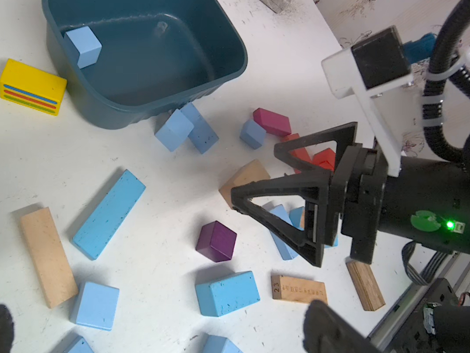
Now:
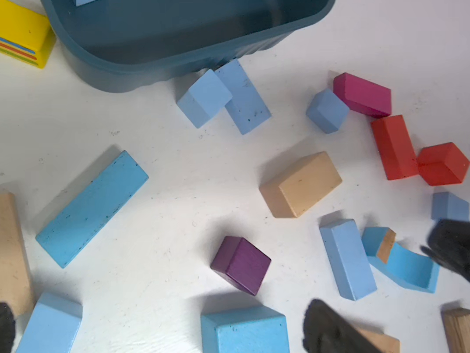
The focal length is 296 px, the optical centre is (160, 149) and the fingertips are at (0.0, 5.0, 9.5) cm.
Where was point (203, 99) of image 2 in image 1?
[175, 129]
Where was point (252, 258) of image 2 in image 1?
[225, 233]
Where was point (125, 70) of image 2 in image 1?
[130, 110]
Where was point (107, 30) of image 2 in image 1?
[106, 84]
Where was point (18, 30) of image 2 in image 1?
[45, 87]
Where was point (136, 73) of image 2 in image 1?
[134, 112]
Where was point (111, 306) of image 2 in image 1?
[131, 288]
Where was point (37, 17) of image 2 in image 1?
[55, 78]
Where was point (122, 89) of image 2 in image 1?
[118, 126]
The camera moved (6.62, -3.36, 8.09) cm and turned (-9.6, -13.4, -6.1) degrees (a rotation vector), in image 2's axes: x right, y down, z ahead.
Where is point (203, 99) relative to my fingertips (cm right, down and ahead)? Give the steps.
Match in image 1: (175, 129)
Lens distortion: small
With the camera's turn undone = (175, 129) rotated by (9.6, 13.4, 6.1) degrees = (253, 82)
Disparity in x = 253 - 203 = 50 px
Pixels from centre = 253 - 160 = 93 px
Depth = (focal length * move right - pixels from centre * move ahead) / disparity = (296 * 6.62 - 93 * 8.09) / 50 = (1959.52 - 752.37) / 50 = 1207.15 / 50 = 24.1 cm
Right of the camera ≈ 3.5 cm
Down from the camera ≈ -3.8 cm
Offset = (right, down, depth) - fingertips = (3.5, -3.8, 24.1) - (0.0, 5.0, 9.5) = (3.5, -8.8, 14.6) cm
If I closed now, would that point be between the fingertips? no
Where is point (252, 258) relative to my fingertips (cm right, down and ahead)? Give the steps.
Match in image 1: (225, 233)
Lens distortion: small
With the camera's turn undone = (225, 233) rotated by (9.6, 13.4, 6.1) degrees = (292, 196)
Disparity in y = 196 - 258 = -62 px
Pixels from centre = 196 - 149 = 47 px
Depth = (focal length * move down - pixels from centre * move ahead) / disparity = (296 * (-3.36) - 47 * 8.09) / (-62) = (-994.56 - 380.23) / (-62) = -1374.79 / (-62) = 22.2 cm
Right of the camera ≈ 7.0 cm
Down from the camera ≈ 7.7 cm
Offset = (right, down, depth) - fingertips = (7.0, 7.7, 22.2) - (0.0, 5.0, 9.5) = (7.0, 2.7, 12.7) cm
If I closed now, would that point be between the fingertips? no
